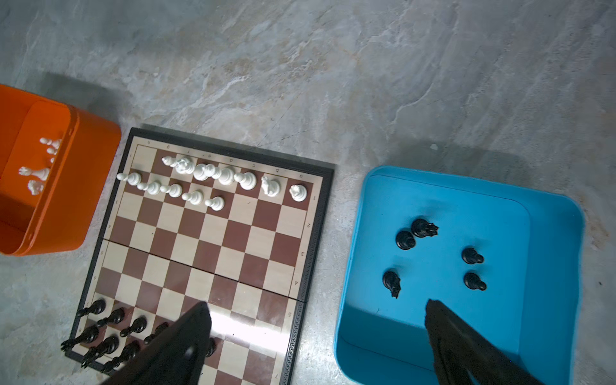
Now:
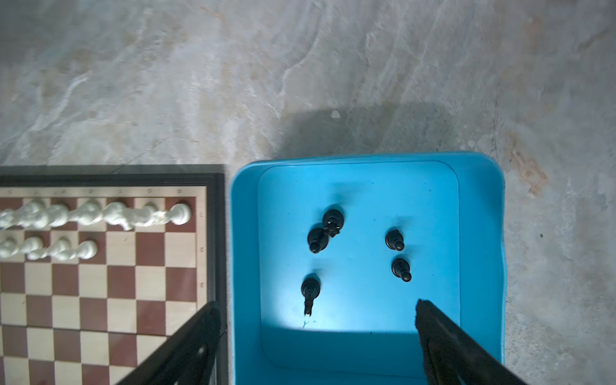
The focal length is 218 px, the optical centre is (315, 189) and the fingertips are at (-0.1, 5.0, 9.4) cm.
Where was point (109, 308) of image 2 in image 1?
[221, 255]
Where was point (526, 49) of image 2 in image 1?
[598, 132]
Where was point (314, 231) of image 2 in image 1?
[402, 233]
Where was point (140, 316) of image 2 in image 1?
[244, 267]
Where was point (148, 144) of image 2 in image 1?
[279, 136]
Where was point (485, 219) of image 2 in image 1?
[561, 251]
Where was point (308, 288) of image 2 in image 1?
[389, 279]
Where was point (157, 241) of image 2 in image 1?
[273, 210]
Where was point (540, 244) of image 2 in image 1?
[598, 290]
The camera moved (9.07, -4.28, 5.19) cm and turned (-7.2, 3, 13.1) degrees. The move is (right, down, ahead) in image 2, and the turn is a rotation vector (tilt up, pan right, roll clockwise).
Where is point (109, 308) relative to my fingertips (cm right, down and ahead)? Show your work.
Same point in image 1: (221, 255)
Lens distortion: small
Without the rotation = (221, 255) rotated by (7.2, -3, -13.1) degrees = (225, 248)
Disparity in x = 225 − 109 = 116 px
Pixels from centre = 225 − 315 = -90 px
Depth = (focal length × move right − pixels from centre × move ahead) ÷ disparity = (218 × 9.07 − (-90) × 5.19) ÷ 116 = (1977.26 − (-467.1)) ÷ 116 = 2444.36 ÷ 116 = 21.1 cm
Right of the camera ≈ -20.1 cm
Down from the camera ≈ 10.9 cm
From the fingertips = (right, down, depth) − fingertips = (-20.1, 10.9, 21.1) − (-0.1, 5.0, 9.4) = (-20.0, 5.9, 11.7) cm
Between the fingers? no
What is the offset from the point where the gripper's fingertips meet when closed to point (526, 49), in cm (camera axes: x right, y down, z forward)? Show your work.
Same point in image 1: (598, 132)
Lens distortion: small
Without the rotation = (598, 132) rotated by (7.2, -3, -13.1) degrees = (562, 44)
Disparity in x = 562 − 526 = 36 px
Pixels from centre = 562 − 315 = 247 px
Depth = (focal length × move right − pixels from centre × move ahead) ÷ disparity = (218 × 9.07 − 247 × 5.19) ÷ 36 = (1977.26 − 1281.93) ÷ 36 = 695.33 ÷ 36 = 19.3 cm
Right of the camera ≈ 18.7 cm
Down from the camera ≈ -11.6 cm
From the fingertips = (right, down, depth) − fingertips = (18.7, -11.6, 19.3) − (-0.1, 5.0, 9.4) = (18.8, -16.6, 9.9) cm
Between the fingers? no
